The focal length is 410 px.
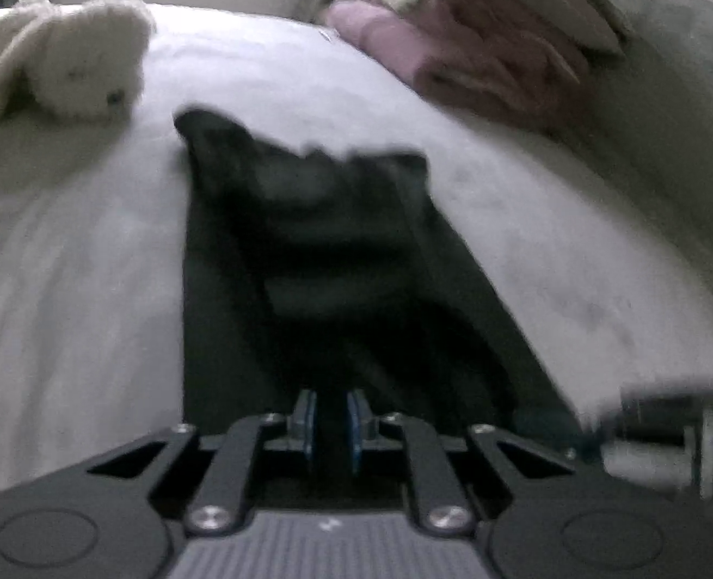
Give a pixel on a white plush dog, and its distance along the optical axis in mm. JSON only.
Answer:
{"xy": [46, 67], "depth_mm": 243}

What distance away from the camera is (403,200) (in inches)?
11.65

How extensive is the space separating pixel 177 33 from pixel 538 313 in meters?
0.792

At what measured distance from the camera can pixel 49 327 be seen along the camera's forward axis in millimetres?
149

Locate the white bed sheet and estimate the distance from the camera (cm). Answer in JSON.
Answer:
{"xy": [35, 274], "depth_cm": 16.5}

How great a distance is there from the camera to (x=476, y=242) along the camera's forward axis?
347 mm

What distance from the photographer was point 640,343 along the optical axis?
338mm

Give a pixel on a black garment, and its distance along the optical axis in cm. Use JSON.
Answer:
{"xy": [313, 258], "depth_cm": 22.8}

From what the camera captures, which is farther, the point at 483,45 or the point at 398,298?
the point at 483,45

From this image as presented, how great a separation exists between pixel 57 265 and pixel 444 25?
82.7 centimetres

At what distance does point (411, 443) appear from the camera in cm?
8.7

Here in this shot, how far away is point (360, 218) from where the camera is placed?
269mm

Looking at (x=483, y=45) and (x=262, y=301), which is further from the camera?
(x=483, y=45)

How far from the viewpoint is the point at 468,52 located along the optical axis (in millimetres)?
731

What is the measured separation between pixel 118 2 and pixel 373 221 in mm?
322

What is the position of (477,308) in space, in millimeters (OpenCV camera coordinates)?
(78, 12, 256)

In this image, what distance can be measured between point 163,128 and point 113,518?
0.352 metres

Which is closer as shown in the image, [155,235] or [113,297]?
[113,297]

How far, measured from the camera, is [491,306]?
268 mm

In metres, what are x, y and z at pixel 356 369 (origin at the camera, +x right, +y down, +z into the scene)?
(0.000, 0.037, 0.186)
